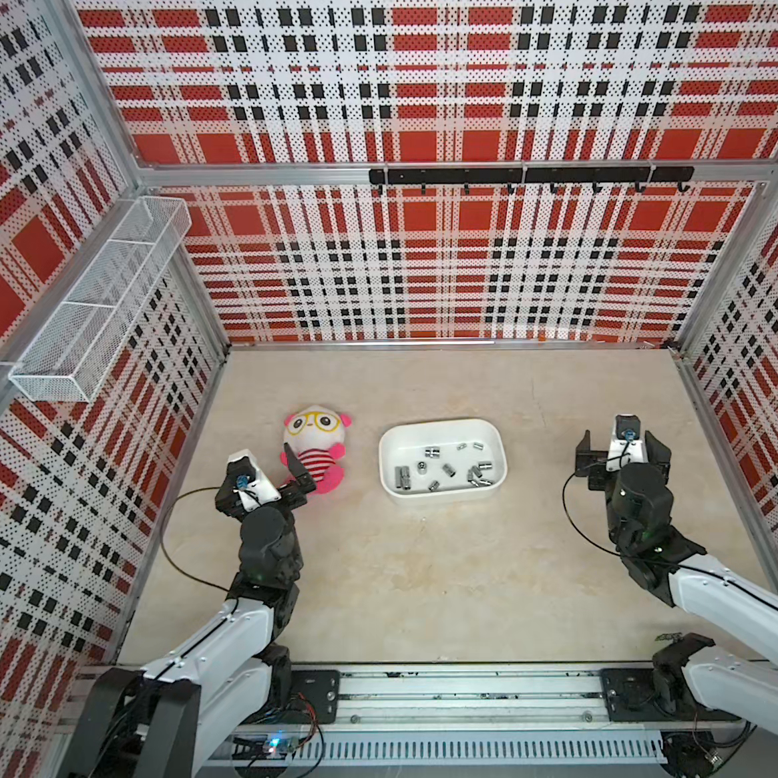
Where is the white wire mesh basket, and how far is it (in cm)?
(70, 360), 69.5 cm
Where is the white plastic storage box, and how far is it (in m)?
(419, 457), 1.028 m
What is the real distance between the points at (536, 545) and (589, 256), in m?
0.640
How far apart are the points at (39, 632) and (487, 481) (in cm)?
74.6
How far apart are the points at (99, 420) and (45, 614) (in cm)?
30.0
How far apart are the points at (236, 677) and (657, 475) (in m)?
0.583
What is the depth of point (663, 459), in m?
0.753
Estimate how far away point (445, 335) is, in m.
1.288
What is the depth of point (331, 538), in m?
0.917
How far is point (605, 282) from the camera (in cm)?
115.7
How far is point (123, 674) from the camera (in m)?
0.444
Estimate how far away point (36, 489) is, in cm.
69.7
